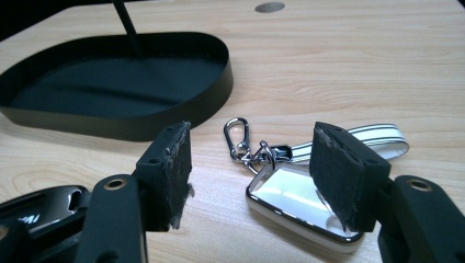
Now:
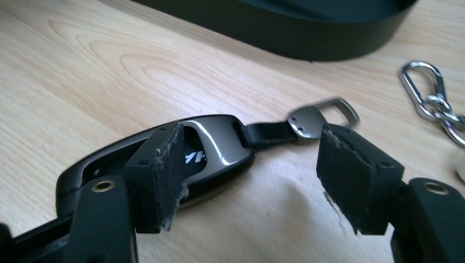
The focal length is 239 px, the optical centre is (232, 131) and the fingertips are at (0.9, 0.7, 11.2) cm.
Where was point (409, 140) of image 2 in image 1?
[221, 184]
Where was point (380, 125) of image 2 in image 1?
[201, 178]
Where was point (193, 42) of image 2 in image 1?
[73, 149]
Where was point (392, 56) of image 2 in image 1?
[223, 117]
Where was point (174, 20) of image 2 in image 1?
[63, 134]
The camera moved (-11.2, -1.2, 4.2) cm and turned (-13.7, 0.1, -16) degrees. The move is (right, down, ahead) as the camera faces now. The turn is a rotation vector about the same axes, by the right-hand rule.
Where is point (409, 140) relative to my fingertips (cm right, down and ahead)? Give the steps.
Match in image 1: (221, 184)
Lens distortion: small
Corrected for the turn = (221, 184) rotated by (13.7, -0.1, 16) degrees = (215, 122)
Disparity in x = 215 - 409 = -194 px
Pixels from centre = 215 - 232 = -17 px
Depth = (focal length · move right - pixels from centre · move ahead) / disparity = (239 · (-11.2) - (-17) · 4.2) / (-194) = (-2676.8 - (-71.4)) / (-194) = -2605.4 / (-194) = 13.4 cm
Right of the camera = (x - centre x) · depth / focal length = (409 - 232) · 13.4 / 239 = 9.9 cm
Down from the camera = (y - centre y) · depth / focal length = (140 - 131) · 13.4 / 239 = 0.5 cm
Offset = (right, down, depth) - fingertips = (9.9, 0.5, 13.4) - (0.9, 0.7, 11.2) = (9.0, -0.2, 2.2) cm
If I closed now, would that point be between the fingertips? no
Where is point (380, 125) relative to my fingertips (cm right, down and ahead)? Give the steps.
Match in image 1: (201, 178)
Lens distortion: small
Corrected for the turn = (201, 178) rotated by (13.7, -0.1, 16) degrees = (197, 111)
Disparity in x = 197 - 380 = -183 px
Pixels from centre = 197 - 232 = -35 px
Depth = (focal length · move right - pixels from centre · move ahead) / disparity = (239 · (-11.2) - (-35) · 4.2) / (-183) = (-2676.8 - (-147)) / (-183) = -2529.8 / (-183) = 13.8 cm
Right of the camera = (x - centre x) · depth / focal length = (380 - 232) · 13.8 / 239 = 8.5 cm
Down from the camera = (y - centre y) · depth / focal length = (125 - 131) · 13.8 / 239 = -0.3 cm
Offset = (right, down, depth) - fingertips = (8.5, -0.3, 13.8) - (0.9, 0.7, 11.2) = (7.6, -1.0, 2.6) cm
If I closed now, would that point be between the fingertips? no
